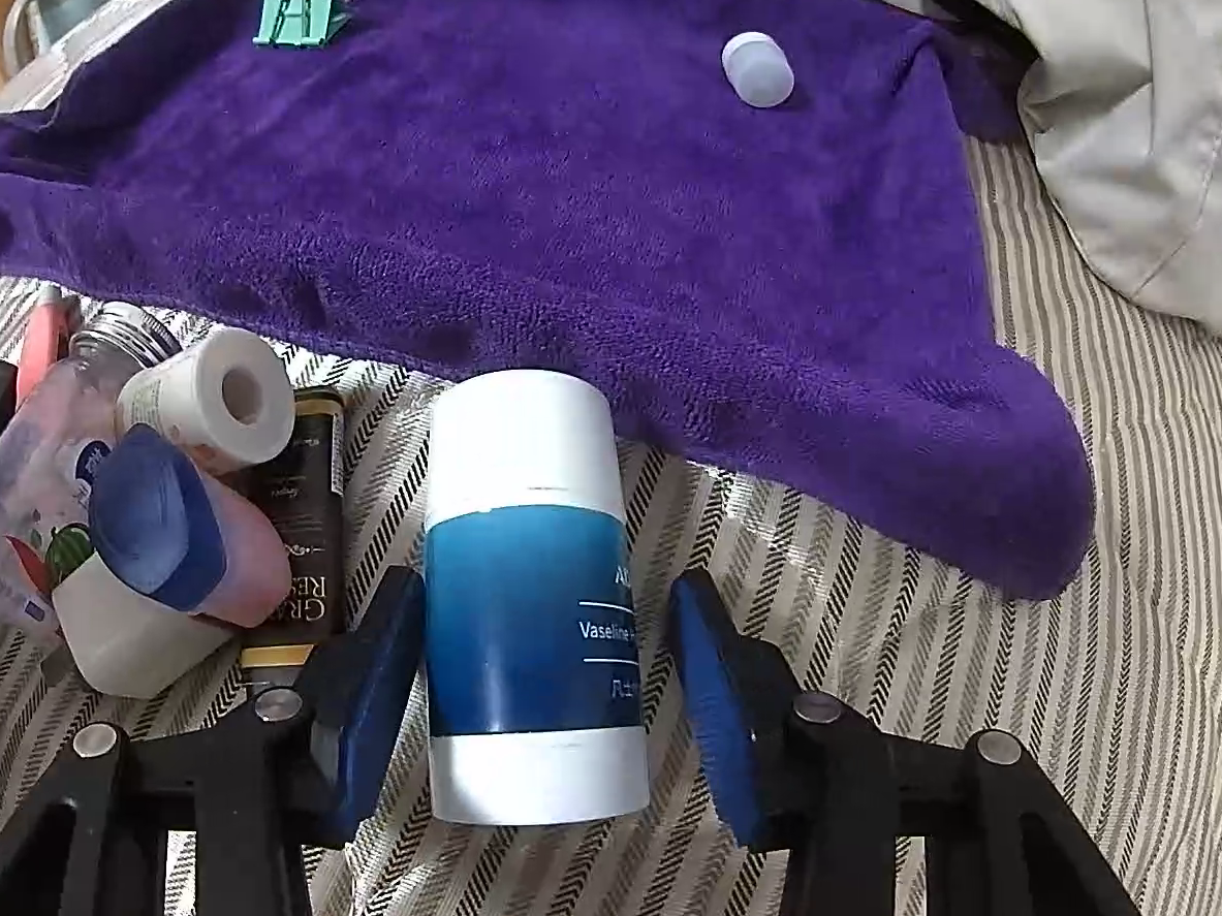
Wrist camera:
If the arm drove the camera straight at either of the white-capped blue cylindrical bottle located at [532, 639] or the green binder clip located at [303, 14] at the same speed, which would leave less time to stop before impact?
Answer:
The white-capped blue cylindrical bottle.
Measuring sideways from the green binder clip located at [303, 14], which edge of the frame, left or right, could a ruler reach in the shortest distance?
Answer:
Left.
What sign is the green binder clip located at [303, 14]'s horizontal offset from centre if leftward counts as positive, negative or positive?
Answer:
Positive.
